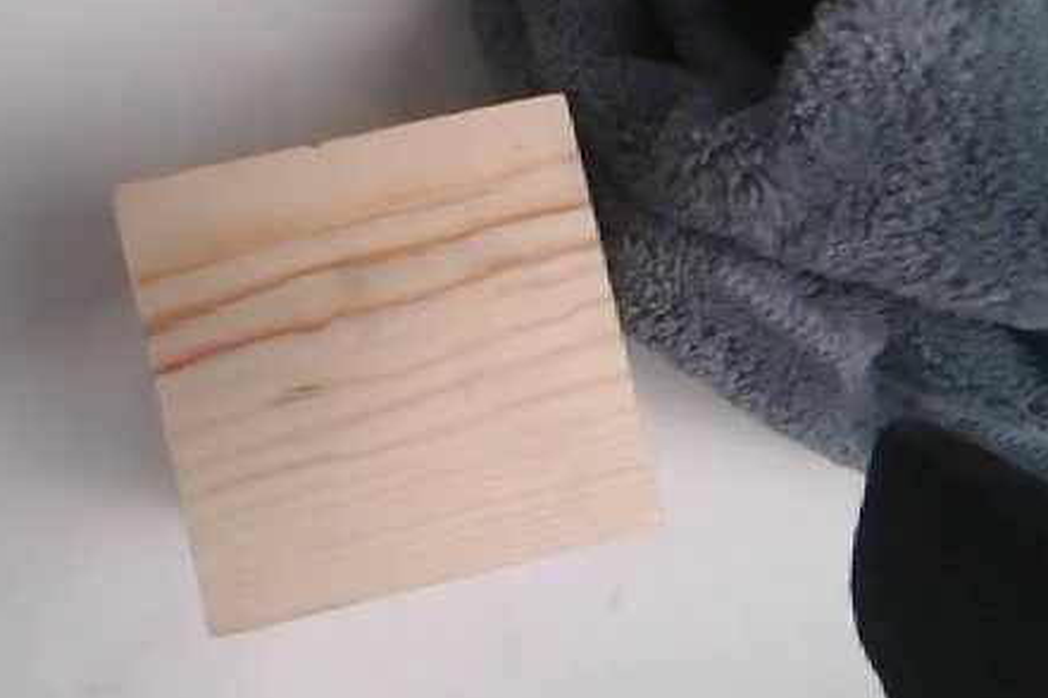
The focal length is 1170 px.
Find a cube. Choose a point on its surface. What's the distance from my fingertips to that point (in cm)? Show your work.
Where the fingertips would meet: at (382, 560), depth ≈ 12.0 cm
Cube: at (384, 358), depth ≈ 19.3 cm
Ahead = object depth - fingertip depth = 19.3 - 12.0 = 7.3 cm
Right of the fingertips ≈ 0.1 cm
Down from the fingertips ≈ -1.3 cm
Distance = √(ahead² + right² + down²) = √(7.3² + 0.1² + (-1.3)²) = 7.4 cm
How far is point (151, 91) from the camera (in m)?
0.272
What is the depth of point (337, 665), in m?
0.277
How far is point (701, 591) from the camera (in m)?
0.286
